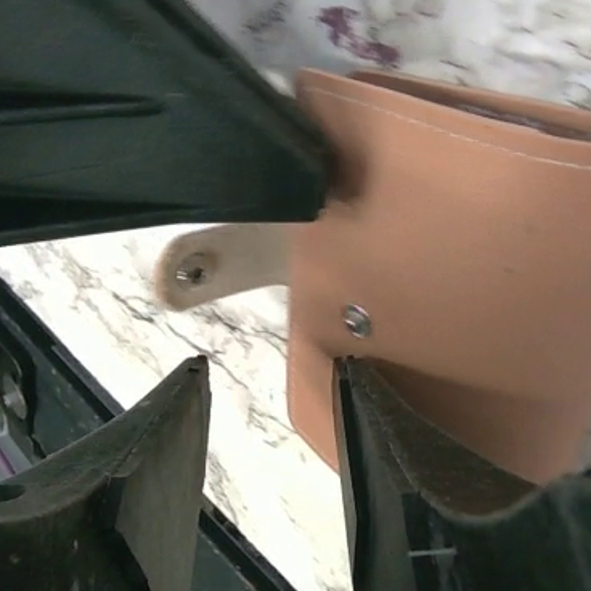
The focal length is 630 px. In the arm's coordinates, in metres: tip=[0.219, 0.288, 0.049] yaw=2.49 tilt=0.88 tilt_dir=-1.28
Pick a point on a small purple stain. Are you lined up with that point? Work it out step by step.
Small purple stain: pixel (352, 32)
Going straight down, the gripper lands at: (327, 346)
Error right in the image: about -0.007 m (measured parallel to the ground, though from here the point appears right of the landing spot)
Error up in the image: about 0.074 m
Image right, in the arm's axes = (cos(yaw), sin(yaw)) = (cos(2.49), sin(2.49)) = (-0.795, 0.606)
Image up, in the arm's axes = (-sin(yaw), cos(yaw)) = (-0.606, -0.795)
Move = error right * image right + error up * image up = -0.007 * (-0.795, 0.606) + 0.074 * (-0.606, -0.795) = (-0.039, -0.063) m
New position = tip + move = (0.219, 0.288) + (-0.039, -0.063) = (0.180, 0.225) m
Distance to move = sqrt((-0.039)^2 + (-0.063)^2) = 0.074 m
Lined up (within 0.02 m)? 0.074 >= 0.02, so no
